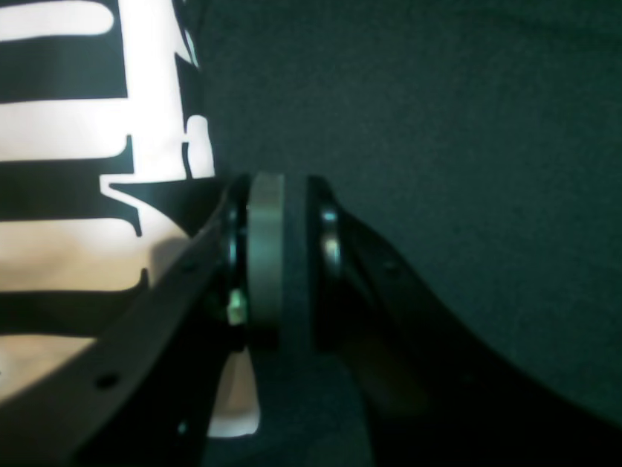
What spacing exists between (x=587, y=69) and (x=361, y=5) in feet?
0.31

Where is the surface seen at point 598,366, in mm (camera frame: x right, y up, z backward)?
(133, -62, -195)

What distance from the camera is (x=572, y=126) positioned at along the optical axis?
17.1 centimetres

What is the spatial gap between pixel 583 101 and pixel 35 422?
0.666ft

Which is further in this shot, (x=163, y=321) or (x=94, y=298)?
(x=94, y=298)

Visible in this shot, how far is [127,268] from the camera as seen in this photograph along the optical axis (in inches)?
5.37

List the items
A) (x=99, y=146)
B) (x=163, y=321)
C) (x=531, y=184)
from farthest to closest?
(x=531, y=184) → (x=99, y=146) → (x=163, y=321)

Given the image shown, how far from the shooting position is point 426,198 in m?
0.17

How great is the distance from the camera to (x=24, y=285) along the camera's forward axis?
0.437 ft

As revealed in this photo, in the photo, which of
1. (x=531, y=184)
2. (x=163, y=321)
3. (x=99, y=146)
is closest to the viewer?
(x=163, y=321)

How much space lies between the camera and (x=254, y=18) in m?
0.14

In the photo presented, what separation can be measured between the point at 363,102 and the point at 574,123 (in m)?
0.09

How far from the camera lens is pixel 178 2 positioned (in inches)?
5.41

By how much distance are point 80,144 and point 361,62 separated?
10.2cm

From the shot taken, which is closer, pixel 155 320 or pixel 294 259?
pixel 155 320

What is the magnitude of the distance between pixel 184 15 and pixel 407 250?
12.0 cm

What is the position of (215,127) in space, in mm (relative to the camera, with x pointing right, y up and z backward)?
(-35, 39, -147)

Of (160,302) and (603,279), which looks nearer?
(160,302)

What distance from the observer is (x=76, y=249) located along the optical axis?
0.437ft

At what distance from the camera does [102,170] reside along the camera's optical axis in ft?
0.42

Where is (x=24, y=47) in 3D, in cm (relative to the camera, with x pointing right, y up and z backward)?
(-9.4, 6.1, -12.9)

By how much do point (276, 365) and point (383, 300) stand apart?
0.349 ft

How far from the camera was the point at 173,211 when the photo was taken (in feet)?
0.45
